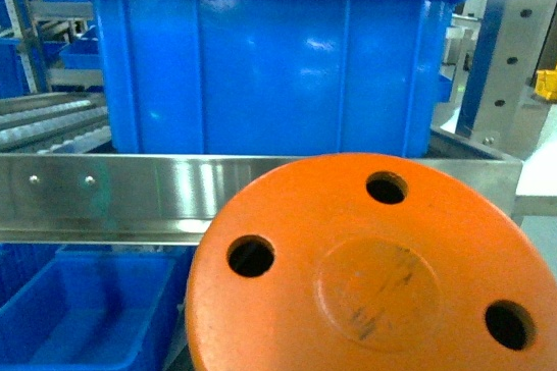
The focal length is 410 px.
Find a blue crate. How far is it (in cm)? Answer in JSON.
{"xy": [237, 65], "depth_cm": 37.3}
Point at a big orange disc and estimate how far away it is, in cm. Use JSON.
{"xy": [377, 320], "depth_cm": 7.6}
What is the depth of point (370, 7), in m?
0.353
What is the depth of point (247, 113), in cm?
39.1
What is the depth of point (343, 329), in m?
0.075
